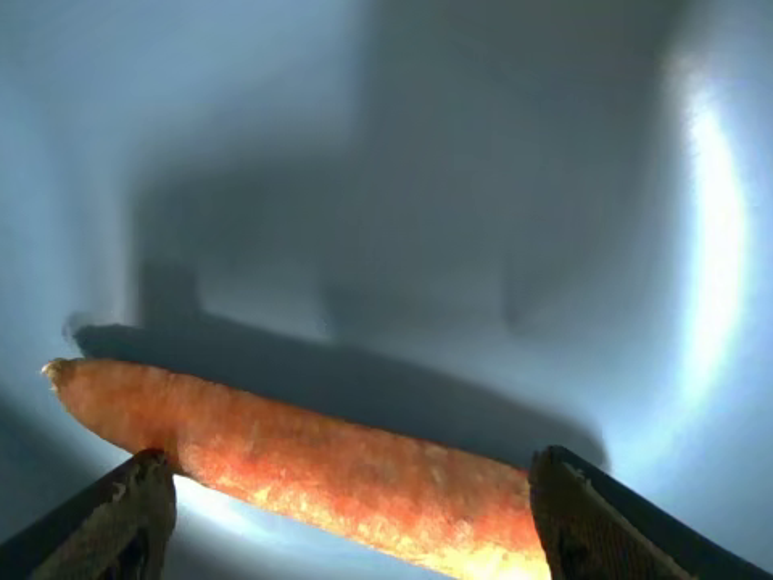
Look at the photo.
The left-right offset of the carrot stick at column 429, row 501 with respect to the end effector is 16 mm to the right.
The carrot stick at column 429, row 501 has a depth from the camera of 100 mm.
In the eye-in-hand camera, the up/down gap between the gripper's aim and the carrot stick at column 429, row 501 is 8 mm down.
